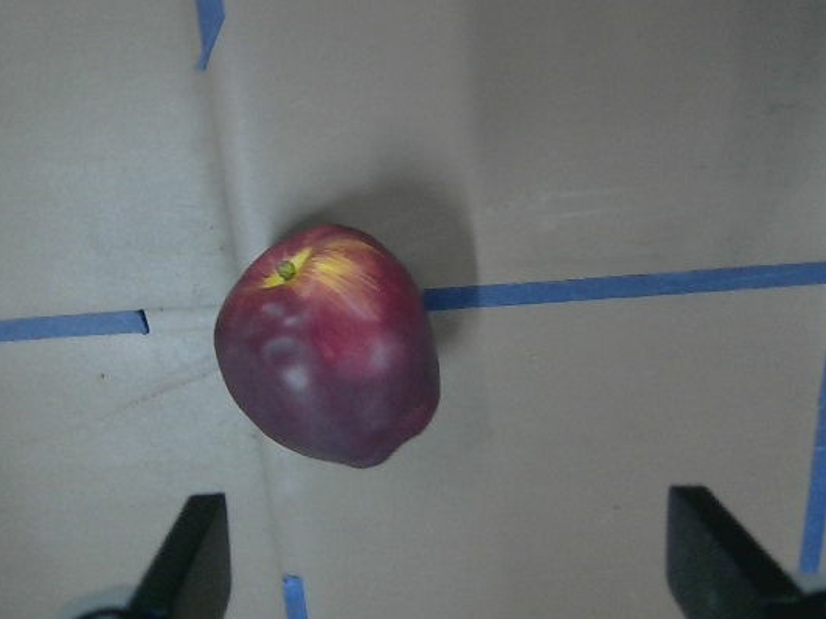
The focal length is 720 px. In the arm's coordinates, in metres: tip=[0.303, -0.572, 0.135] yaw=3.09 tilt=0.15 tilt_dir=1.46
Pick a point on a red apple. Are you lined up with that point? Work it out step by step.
Red apple: pixel (322, 332)
Spot straight below the gripper: (426, 349)
Gap right in the picture: about -0.035 m
Gap up in the picture: about 0.010 m
Picture right, in the arm's axes = (cos(yaw), sin(yaw)) = (cos(3.09), sin(3.09)) = (-0.999, 0.052)
Picture up, in the arm's axes = (-sin(yaw), cos(yaw)) = (-0.052, -0.999)
Move = gap right * picture right + gap up * picture up = -0.035 * (-0.999, 0.052) + 0.010 * (-0.052, -0.999) = (0.034, -0.012) m
Target = tip + move = (0.303, -0.572) + (0.034, -0.012) = (0.337, -0.584) m
Length of the move = sqrt(0.034^2 + (-0.012)^2) = 0.036 m
Lined up (within 0.02 m)? 0.036 >= 0.02, so no
